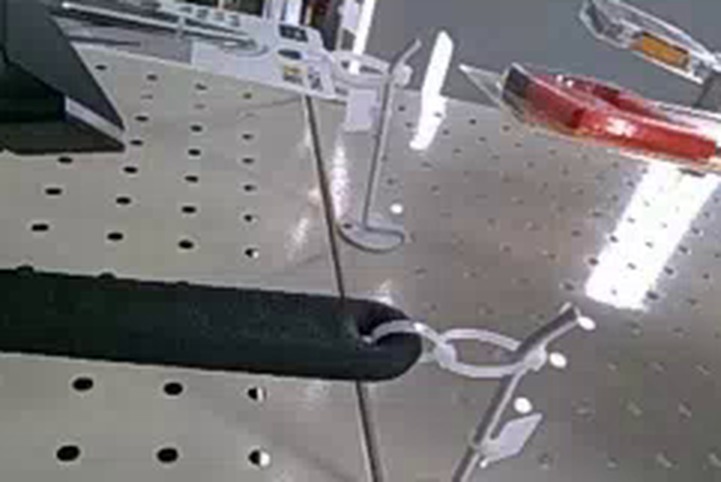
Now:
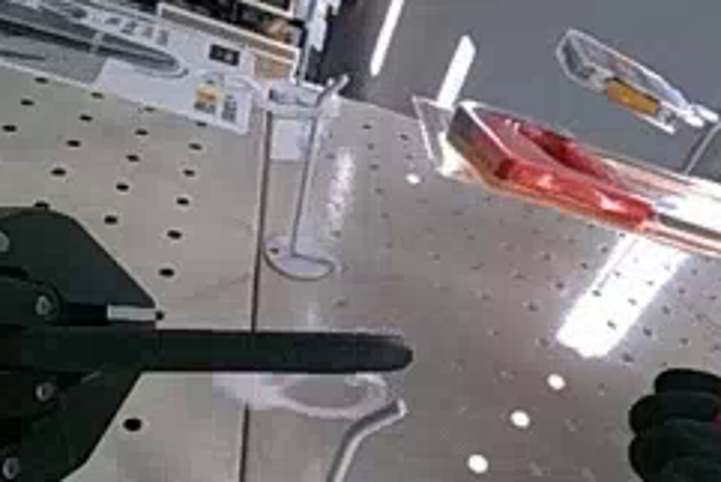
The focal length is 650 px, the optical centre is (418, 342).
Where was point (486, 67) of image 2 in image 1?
[471, 58]
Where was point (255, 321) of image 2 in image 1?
[343, 294]
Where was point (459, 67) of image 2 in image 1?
[439, 61]
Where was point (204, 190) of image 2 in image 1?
[267, 176]
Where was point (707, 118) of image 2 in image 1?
out of view
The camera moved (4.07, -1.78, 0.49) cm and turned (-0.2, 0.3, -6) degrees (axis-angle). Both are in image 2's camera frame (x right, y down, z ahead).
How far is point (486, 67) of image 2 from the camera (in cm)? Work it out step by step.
Same point in image 1: (471, 58)
Lens distortion: small
With the camera's turn undone = (471, 58) rotated by (0.2, -0.3, 6) degrees = (497, 62)
Shift in x = 497 - 486 = 11 px
Pixels from centre = 497 - 418 = 79 px
Depth = (focal length * move right - pixels from centre * move ahead) / shift = (650 * 4.07 - 79 * 0.49) / 11 = (2645.5 - 38.71) / 11 = 2606.79 / 11 = 237.0 cm
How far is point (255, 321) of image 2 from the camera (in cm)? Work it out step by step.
Same point in image 1: (343, 294)
Lens distortion: small
With the camera's turn undone = (343, 294) rotated by (0.2, -0.3, 6) degrees = (345, 284)
Shift in x = 345 - 255 = 90 px
Pixels from centre = 345 - 418 = -73 px
Depth = (focal length * move right - pixels from centre * move ahead) / shift = (650 * 4.07 - (-73) * 0.49) / 90 = (2645.5 - (-35.77)) / 90 = 2681.27 / 90 = 29.8 cm
